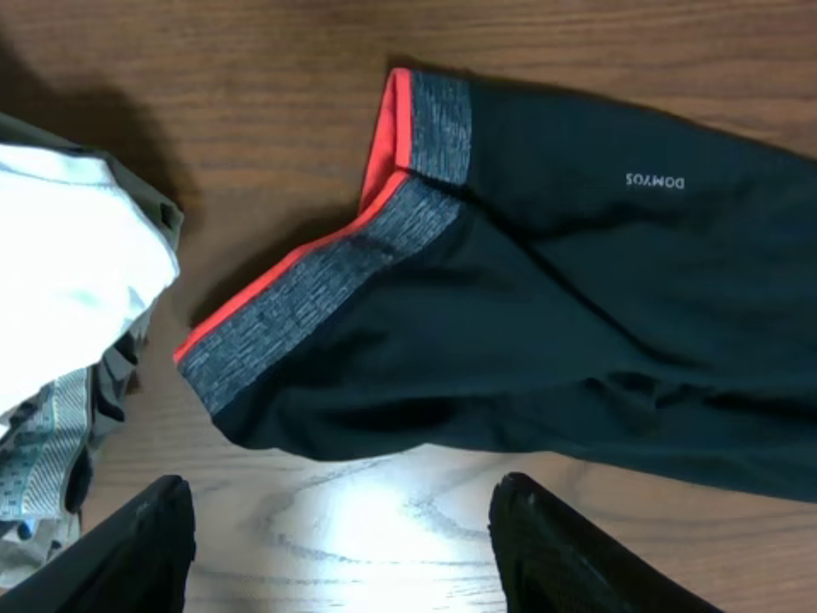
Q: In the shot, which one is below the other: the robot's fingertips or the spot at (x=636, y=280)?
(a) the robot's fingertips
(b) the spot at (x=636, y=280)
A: (a)
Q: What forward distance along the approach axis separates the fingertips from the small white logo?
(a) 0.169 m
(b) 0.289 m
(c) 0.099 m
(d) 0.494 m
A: (b)
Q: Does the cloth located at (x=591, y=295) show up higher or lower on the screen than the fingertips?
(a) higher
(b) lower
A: (a)
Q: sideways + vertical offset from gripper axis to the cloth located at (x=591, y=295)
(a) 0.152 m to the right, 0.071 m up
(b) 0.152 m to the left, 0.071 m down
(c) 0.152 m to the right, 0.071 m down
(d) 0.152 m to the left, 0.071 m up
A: (c)
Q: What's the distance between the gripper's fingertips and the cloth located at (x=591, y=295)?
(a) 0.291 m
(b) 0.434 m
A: (a)
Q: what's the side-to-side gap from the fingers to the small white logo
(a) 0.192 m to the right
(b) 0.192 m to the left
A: (a)
